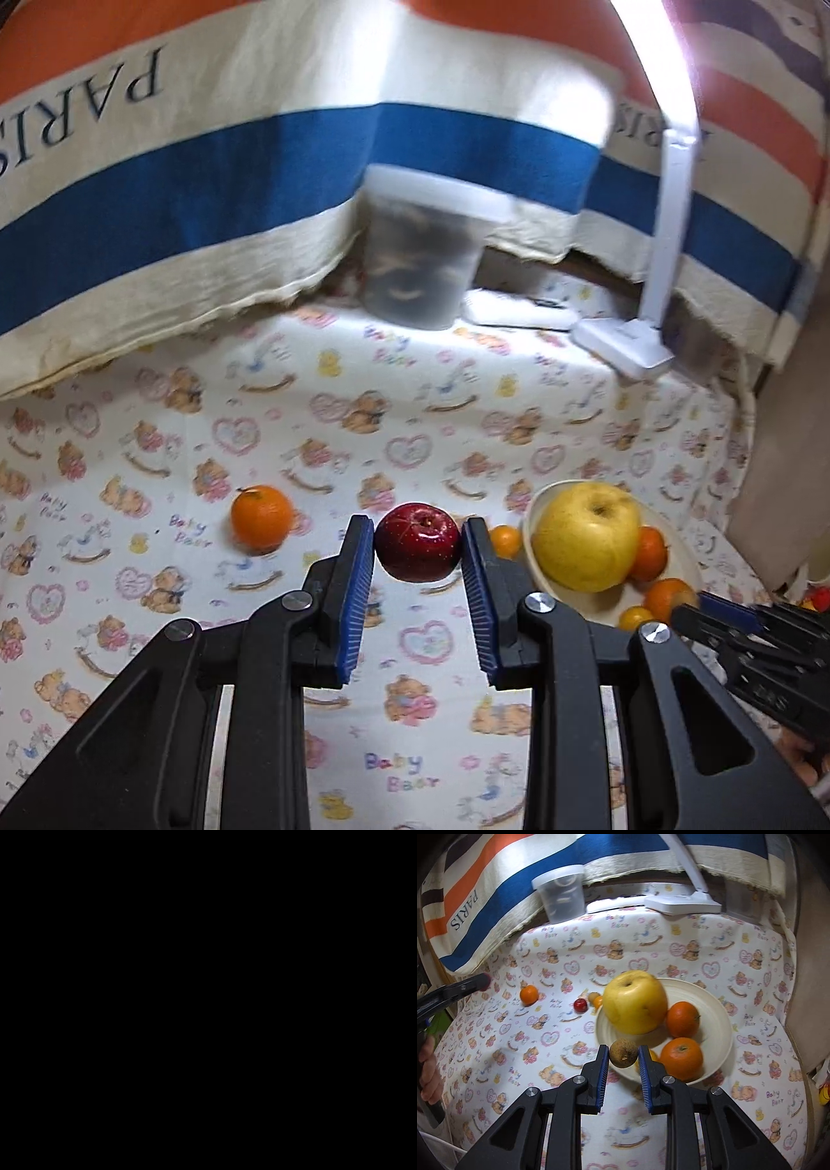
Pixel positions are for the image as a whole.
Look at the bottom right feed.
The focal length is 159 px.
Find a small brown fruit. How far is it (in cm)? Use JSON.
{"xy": [623, 1053], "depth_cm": 11.4}
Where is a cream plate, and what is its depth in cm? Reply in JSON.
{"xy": [714, 1015], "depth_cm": 21.9}
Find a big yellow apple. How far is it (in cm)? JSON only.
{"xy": [635, 1002], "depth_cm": 17.6}
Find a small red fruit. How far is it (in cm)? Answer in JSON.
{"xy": [580, 1005], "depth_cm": 26.7}
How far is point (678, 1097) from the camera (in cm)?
6.2
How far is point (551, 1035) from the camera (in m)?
0.24
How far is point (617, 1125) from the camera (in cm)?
13.7
